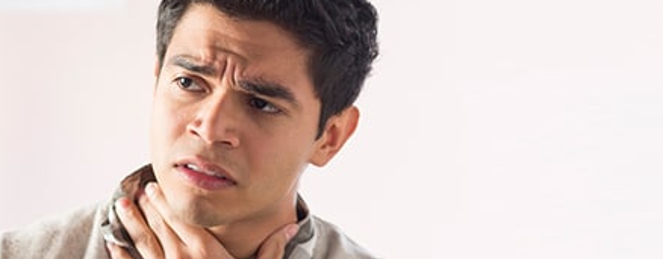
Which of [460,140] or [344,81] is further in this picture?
[460,140]

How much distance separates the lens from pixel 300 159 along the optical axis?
1.67 meters

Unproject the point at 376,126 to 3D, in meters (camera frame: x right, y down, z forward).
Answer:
(0.11, -0.01, 3.84)

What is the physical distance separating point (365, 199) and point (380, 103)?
24 centimetres

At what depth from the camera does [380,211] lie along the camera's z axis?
12.8 ft

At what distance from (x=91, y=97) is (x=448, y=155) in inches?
35.0

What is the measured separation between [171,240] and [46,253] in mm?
143

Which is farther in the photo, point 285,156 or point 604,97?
point 604,97

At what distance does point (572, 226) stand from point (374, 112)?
57cm

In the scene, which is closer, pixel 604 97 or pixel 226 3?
pixel 226 3

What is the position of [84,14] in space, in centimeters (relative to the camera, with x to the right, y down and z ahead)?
(-60, -28, 378)

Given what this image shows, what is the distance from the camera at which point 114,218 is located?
5.44 ft

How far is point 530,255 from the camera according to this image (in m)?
3.93

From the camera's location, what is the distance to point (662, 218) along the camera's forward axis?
12.8ft

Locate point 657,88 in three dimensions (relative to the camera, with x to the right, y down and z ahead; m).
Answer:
(0.79, -0.10, 3.85)

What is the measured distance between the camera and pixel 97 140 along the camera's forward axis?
3823mm

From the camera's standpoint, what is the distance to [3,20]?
149 inches

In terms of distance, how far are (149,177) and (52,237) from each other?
0.13 meters

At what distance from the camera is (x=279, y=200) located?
166 centimetres

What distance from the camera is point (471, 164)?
12.7 ft

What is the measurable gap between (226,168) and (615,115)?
2.41 metres
